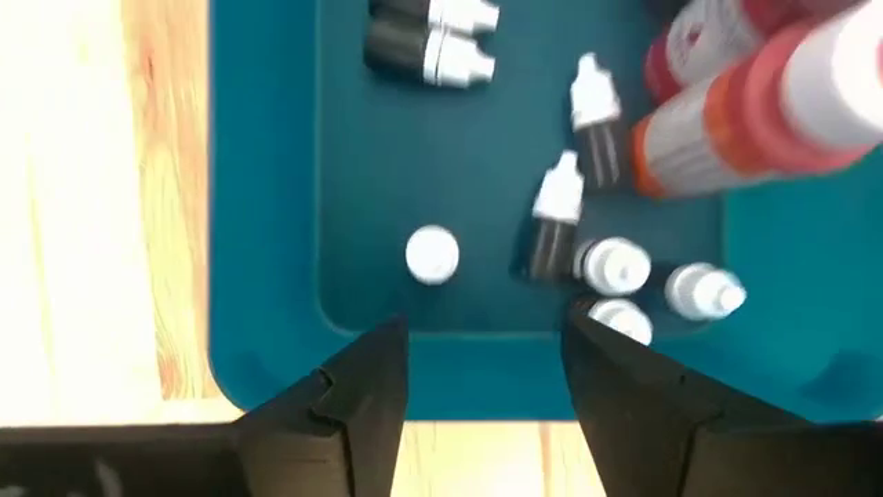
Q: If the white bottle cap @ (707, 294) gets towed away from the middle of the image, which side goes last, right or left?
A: Left.
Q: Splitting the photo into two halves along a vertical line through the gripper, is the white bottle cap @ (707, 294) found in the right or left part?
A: Right.
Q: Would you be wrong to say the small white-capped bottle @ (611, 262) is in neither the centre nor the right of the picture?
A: Yes.
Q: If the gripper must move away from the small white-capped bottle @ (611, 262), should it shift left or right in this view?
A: Left.
